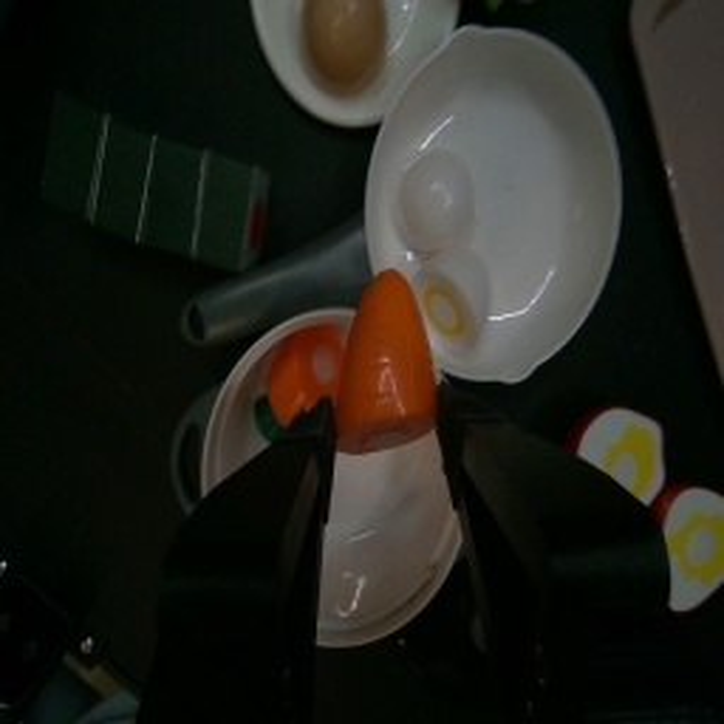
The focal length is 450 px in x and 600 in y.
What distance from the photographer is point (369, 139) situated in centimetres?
25.3

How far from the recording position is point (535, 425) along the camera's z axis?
271mm

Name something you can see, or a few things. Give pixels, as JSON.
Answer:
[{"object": "white plate", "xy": [380, 521]}, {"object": "white pan", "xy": [510, 196]}]

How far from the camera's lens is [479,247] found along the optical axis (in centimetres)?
25.2
